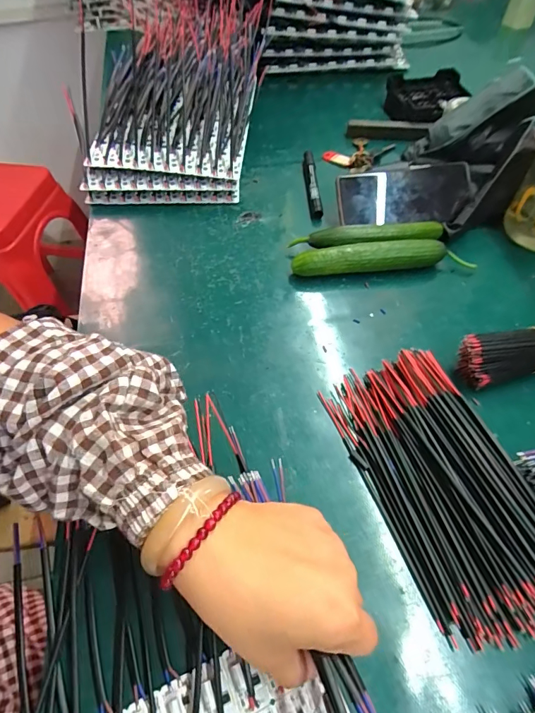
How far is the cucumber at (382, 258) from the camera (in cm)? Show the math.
Edge pixels: (293, 275), (475, 265)
True size across the view ≈ 20.5 cm
Apparent size = √((475 - 293)² + (275 - 265)²) = 182 px
Focal length ≈ 400 px
Depth = focal length × true size / apparent size = 400 × 20.5 / 182 = 45.1 cm
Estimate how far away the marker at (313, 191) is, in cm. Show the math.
Edge pixels: (305, 151), (318, 222)
True size across the view ≈ 9.8 cm
Apparent size = √((318 - 305)² + (222 - 151)²) = 72 px
Depth = focal length × true size / apparent size = 400 × 9.8 / 72 = 54.4 cm
